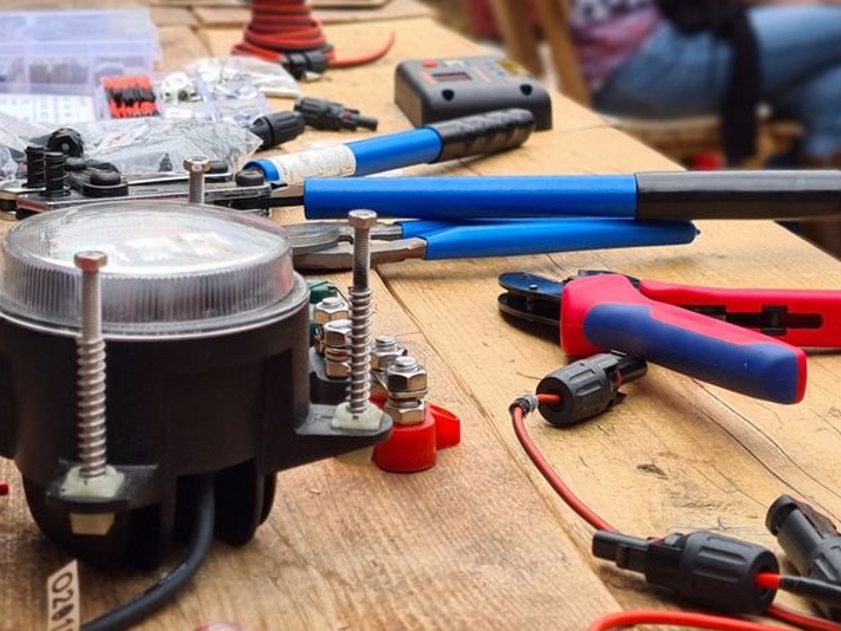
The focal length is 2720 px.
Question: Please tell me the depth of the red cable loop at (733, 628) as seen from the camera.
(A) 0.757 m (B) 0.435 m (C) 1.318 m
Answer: A

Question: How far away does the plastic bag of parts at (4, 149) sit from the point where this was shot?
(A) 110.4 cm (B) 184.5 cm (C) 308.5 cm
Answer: A

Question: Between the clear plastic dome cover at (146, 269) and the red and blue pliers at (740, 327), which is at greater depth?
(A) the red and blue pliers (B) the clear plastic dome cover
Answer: A

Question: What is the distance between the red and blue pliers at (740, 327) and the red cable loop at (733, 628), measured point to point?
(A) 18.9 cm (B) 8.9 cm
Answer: A

